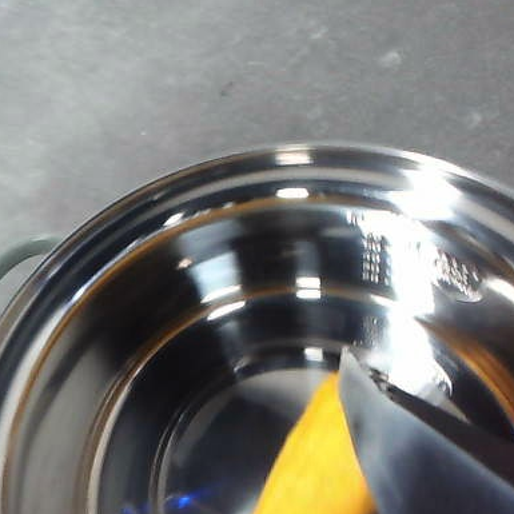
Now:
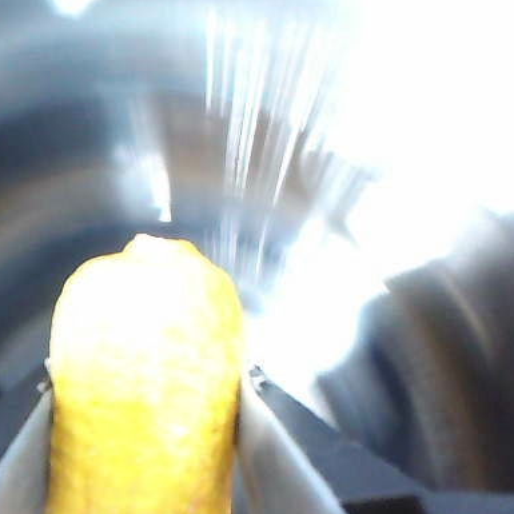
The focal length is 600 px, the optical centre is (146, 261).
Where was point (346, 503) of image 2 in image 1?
on the gripper
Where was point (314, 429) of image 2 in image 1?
on the gripper
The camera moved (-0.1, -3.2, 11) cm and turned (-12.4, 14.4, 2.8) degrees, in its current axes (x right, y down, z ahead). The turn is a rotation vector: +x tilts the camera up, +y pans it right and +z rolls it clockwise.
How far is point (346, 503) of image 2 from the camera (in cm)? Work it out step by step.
Match in image 1: it moves with the camera, so can't triangulate
Depth by eye ≈ 7.9 cm
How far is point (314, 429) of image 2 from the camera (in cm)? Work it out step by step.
Match in image 1: it moves with the camera, so can't triangulate
Depth by eye ≈ 10.0 cm
